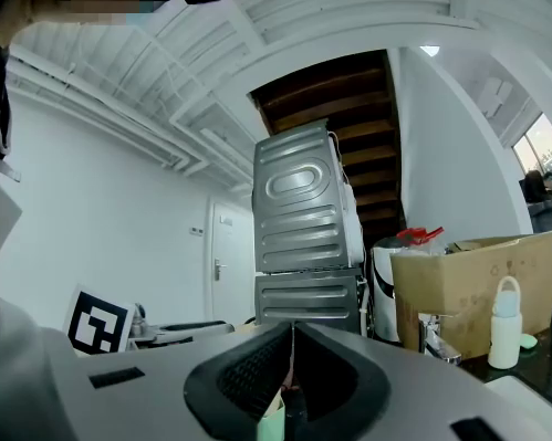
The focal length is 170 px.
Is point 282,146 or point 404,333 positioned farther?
point 282,146

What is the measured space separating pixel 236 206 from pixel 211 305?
67.26 inches

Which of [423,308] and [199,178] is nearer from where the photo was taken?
[423,308]

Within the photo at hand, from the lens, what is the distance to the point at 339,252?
0.662 meters

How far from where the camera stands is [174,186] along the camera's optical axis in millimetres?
2016

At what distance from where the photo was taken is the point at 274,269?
784 millimetres

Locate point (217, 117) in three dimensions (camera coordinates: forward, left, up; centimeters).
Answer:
(173.0, 67.2, 115.9)

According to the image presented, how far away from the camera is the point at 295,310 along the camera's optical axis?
686 mm

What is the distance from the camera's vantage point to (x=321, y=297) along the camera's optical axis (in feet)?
2.126

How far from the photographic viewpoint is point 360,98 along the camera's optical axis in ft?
4.173

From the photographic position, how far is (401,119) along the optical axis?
4.184ft

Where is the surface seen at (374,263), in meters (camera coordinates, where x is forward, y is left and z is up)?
(1.230, -0.827, -0.355)

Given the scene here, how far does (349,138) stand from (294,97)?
2.137 feet

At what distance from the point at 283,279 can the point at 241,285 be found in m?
2.222

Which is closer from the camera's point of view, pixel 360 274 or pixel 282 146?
pixel 360 274

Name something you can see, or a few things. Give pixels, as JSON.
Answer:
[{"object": "white bottle", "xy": [506, 326]}, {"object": "cardboard box", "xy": [472, 281]}]

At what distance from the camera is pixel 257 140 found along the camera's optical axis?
1878 mm

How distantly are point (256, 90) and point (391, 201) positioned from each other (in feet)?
6.453
